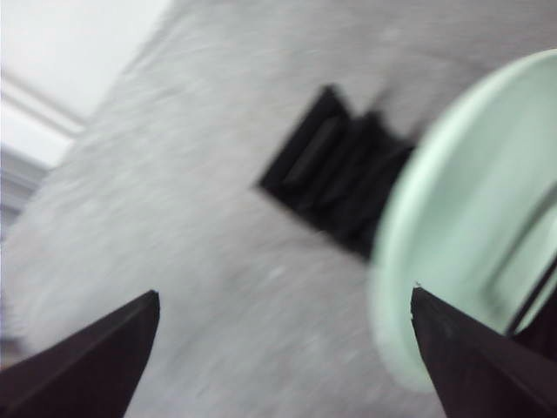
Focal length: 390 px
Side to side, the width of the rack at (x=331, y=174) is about 106 millimeters.
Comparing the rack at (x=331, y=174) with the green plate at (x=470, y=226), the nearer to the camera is the green plate.
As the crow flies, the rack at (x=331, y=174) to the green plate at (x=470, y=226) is 153 millimeters.
